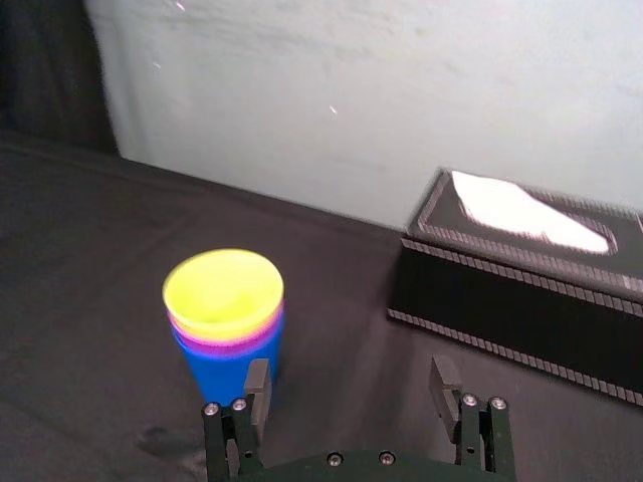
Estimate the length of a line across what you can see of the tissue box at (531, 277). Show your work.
True size ≈ 14.9 cm
Edge pixels: (513, 360), (551, 192)
Apparent size = √((551 − 513)² + (360 − 192)²) = 172 px
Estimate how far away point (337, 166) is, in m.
0.75
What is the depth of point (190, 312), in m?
0.23
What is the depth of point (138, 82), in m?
0.85
